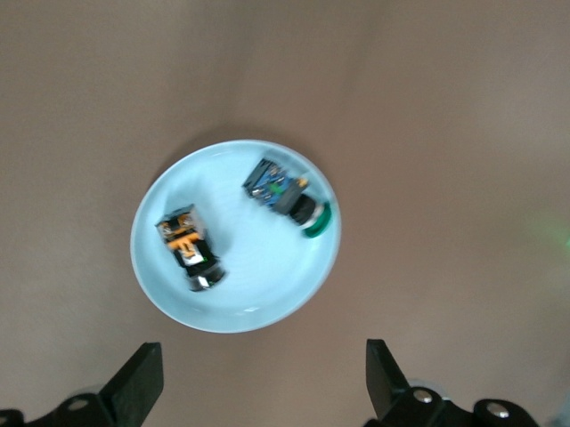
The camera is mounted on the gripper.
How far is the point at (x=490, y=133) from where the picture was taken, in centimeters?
37.7 cm.
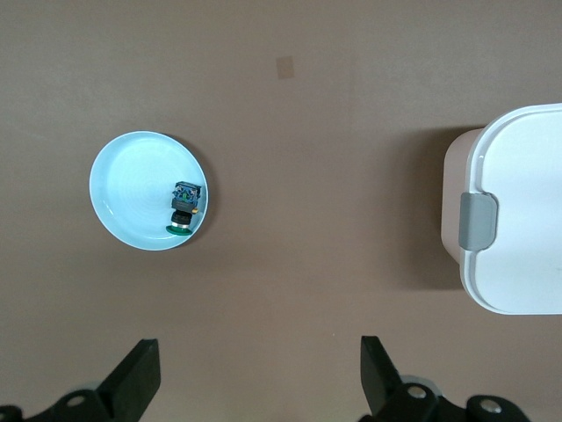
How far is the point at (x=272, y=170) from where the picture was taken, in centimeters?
52.0 cm.
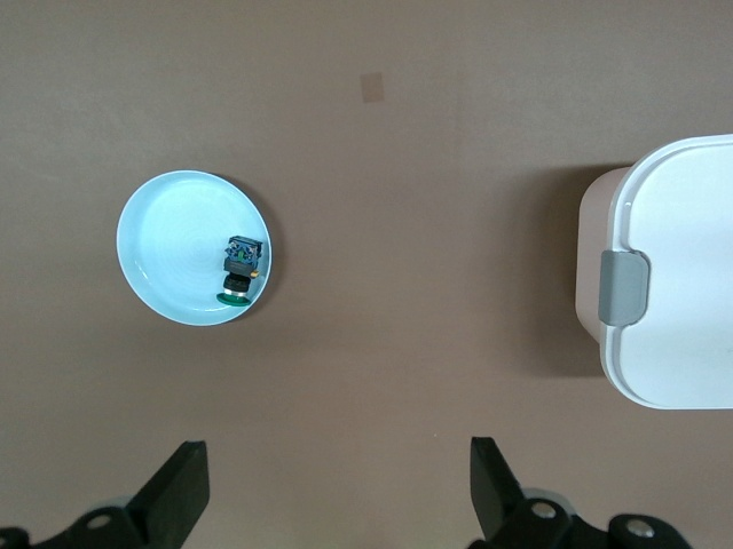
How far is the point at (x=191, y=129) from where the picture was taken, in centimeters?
50.4 cm.
